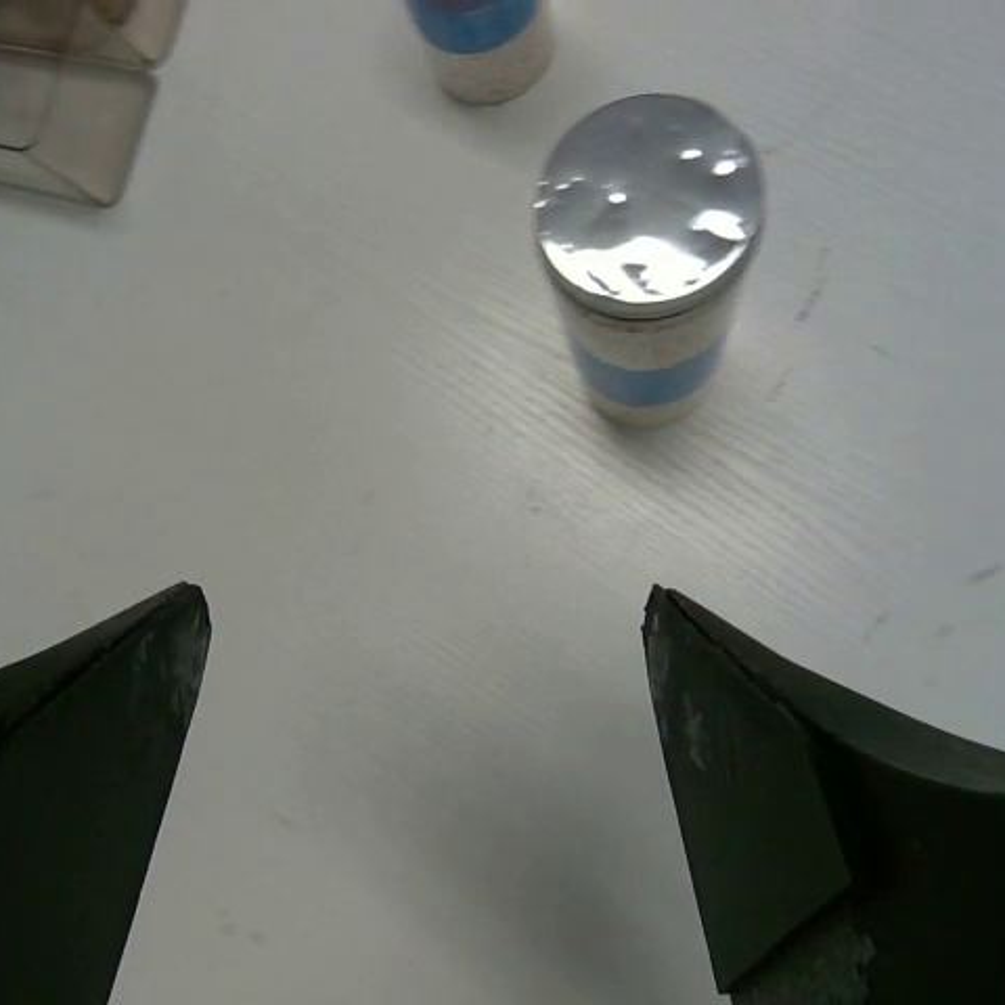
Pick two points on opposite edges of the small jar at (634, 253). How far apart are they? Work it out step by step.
Actual span ≈ 5.5 cm
Opposite edges: (537, 222), (738, 287)
Apparent span = √((738 - 537)² + (287 - 222)²) = 211 px
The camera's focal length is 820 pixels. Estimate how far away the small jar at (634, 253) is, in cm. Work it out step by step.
Distance = focal length × actual span / apparent span = 820 × 5.5 / 211 = 21.4 cm
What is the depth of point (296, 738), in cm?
37.1
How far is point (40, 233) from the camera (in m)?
0.432
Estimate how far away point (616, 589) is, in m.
0.345
